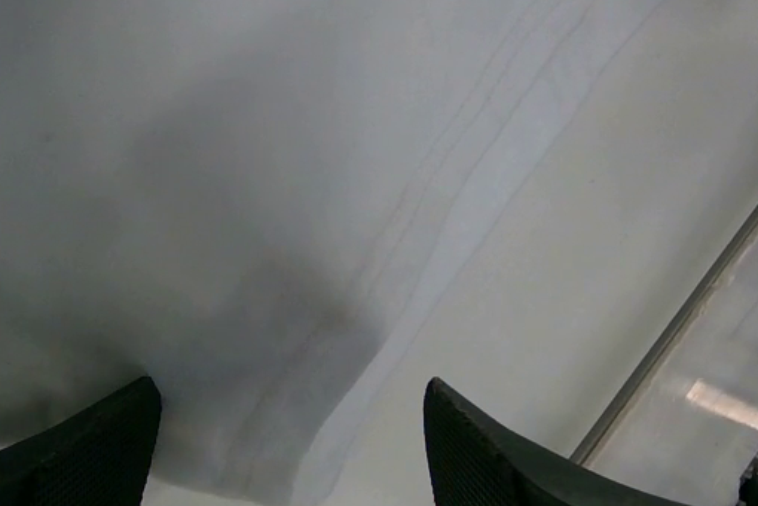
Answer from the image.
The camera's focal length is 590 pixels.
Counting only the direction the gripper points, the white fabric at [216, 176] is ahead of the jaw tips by 3.3 centimetres.
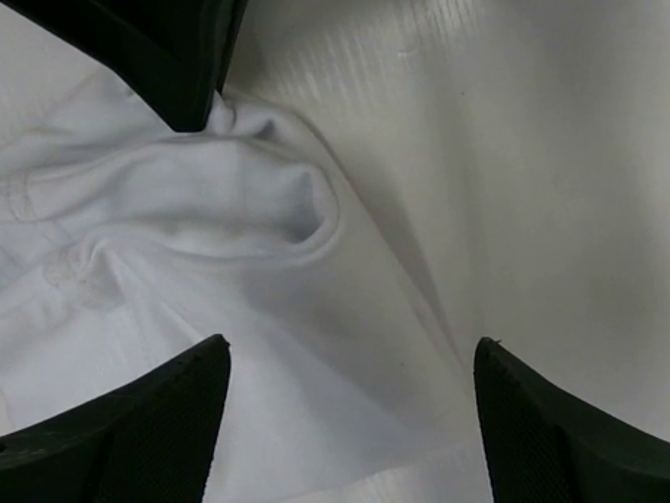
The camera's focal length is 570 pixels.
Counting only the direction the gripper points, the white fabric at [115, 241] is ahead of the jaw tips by 5.1 centimetres.
